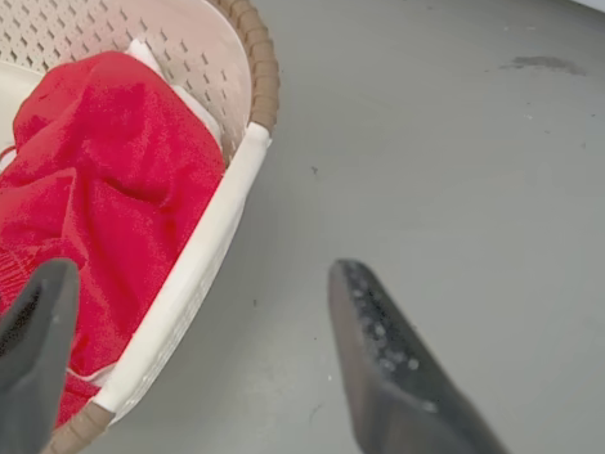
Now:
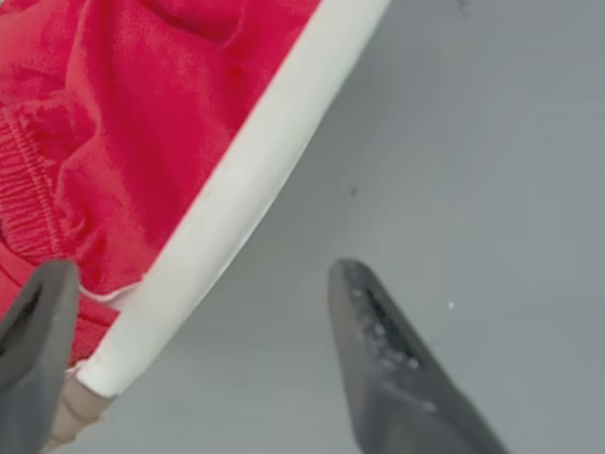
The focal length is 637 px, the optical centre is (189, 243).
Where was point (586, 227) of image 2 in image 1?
[413, 318]
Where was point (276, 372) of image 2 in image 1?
[206, 443]
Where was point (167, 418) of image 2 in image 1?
out of view
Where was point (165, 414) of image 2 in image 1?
out of view
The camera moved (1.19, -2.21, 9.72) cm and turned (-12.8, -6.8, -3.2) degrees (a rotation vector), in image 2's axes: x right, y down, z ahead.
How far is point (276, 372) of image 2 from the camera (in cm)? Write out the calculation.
Same point in image 1: (206, 443)
Lens distortion: small
Corrected for the turn = (206, 443) rotated by (12.8, 6.8, 3.2) degrees = (273, 298)
Disparity in y = 298 - 372 = -74 px
Pixels from centre = 298 - 243 = 55 px
Depth = (focal length * move down - pixels from centre * move ahead) / disparity = (637 * (-2.21) - 55 * 9.72) / (-74) = (-1407.77 - 534.6) / (-74) = -1942.37 / (-74) = 26.2 cm
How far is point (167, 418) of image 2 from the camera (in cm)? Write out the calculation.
Same point in image 1: out of view, so can't triangulate
Depth by eye ≈ 27.9 cm
